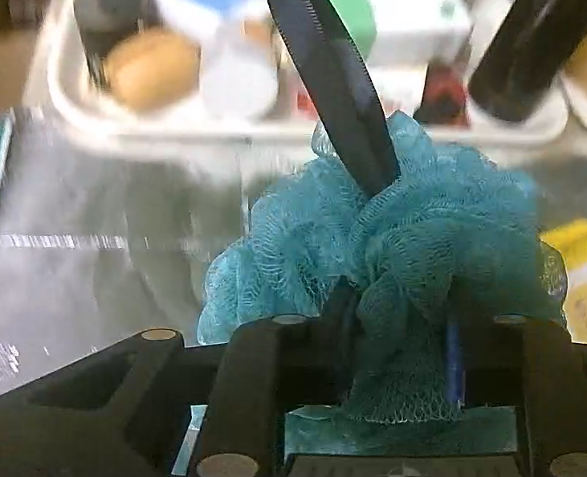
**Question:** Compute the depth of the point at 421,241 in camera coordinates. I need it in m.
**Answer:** Approximately 0.133 meters.

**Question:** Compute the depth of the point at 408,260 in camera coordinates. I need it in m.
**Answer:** Approximately 0.131 meters.

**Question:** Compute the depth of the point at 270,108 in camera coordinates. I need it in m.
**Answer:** Approximately 0.396 meters.

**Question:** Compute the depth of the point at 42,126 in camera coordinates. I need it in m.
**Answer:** Approximately 0.391 meters.

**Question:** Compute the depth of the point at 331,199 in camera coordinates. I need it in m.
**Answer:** Approximately 0.150 meters.

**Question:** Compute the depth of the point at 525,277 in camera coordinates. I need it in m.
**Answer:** Approximately 0.131 meters.

